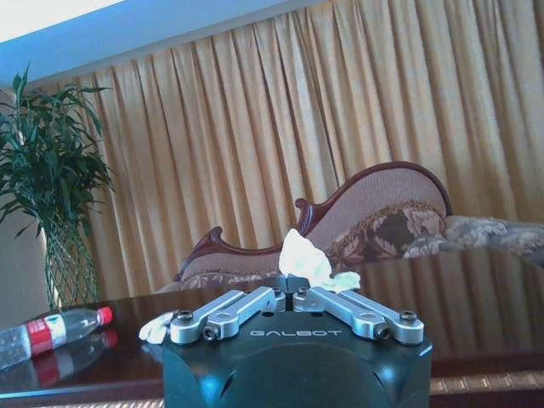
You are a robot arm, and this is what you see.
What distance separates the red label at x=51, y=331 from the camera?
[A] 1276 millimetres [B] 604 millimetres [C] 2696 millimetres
B
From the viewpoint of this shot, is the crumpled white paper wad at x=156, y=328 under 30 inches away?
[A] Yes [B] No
A
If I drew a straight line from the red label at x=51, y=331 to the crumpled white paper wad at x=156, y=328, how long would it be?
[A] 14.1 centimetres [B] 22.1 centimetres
B
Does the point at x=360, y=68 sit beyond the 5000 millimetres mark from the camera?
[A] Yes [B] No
B
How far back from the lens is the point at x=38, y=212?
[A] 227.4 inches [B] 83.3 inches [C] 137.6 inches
B
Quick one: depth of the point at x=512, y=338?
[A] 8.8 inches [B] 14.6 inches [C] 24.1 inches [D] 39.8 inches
B
